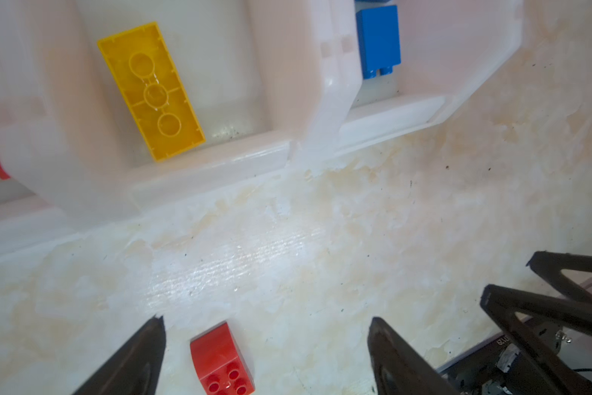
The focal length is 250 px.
Prompt: Tap the red lego @ (220, 366) on its side farthest from the blue brick @ (378, 25). Does it scoot left or right as the camera sees it?
Response: right

Prompt: Imagine looking back at the camera from the far side of the scene. Would the blue brick @ (378, 25) be on your left or right compared to the yellow lego @ (134, 52)?
Response: left

Prompt: If you slide a sheet of paper down over the printed photo from its top edge, which of the red lego @ (220, 366) or the yellow lego @ (134, 52) gets hidden first?
Response: the yellow lego

